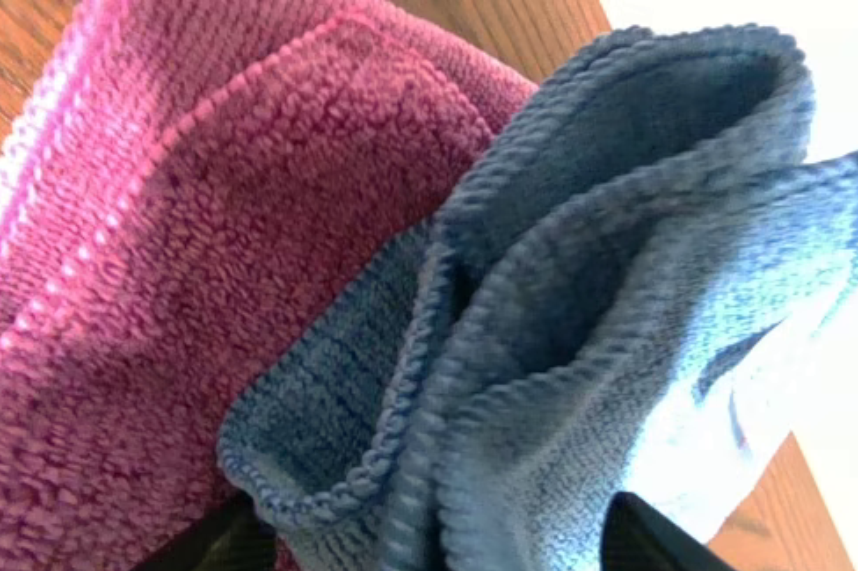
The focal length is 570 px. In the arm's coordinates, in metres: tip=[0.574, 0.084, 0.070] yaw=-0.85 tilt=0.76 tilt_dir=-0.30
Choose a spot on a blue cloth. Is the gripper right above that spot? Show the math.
Blue cloth: at (667, 238)
Where the gripper would land: (425, 519)
Error right in the image ≈ 0.027 m
Error up in the image ≈ 0.047 m
Image right, in the arm's axes = (cos(yaw), sin(yaw)) = (cos(-0.85), sin(-0.85)) = (0.660, -0.751)
Image up, in the arm's axes = (-sin(yaw), cos(yaw)) = (0.751, 0.660)
Move = error right × image right + error up × image up = 0.027 × (0.660, -0.751) + 0.047 × (0.751, 0.660) = (0.053, 0.011) m
Goal = tip + move = (0.574, 0.084) + (0.053, 0.011) = (0.627, 0.095) m
Distance to move = √(0.053² + 0.011²) = 0.054 m
Lined up (within 0.02 m)? 0.054 ≥ 0.02, so no
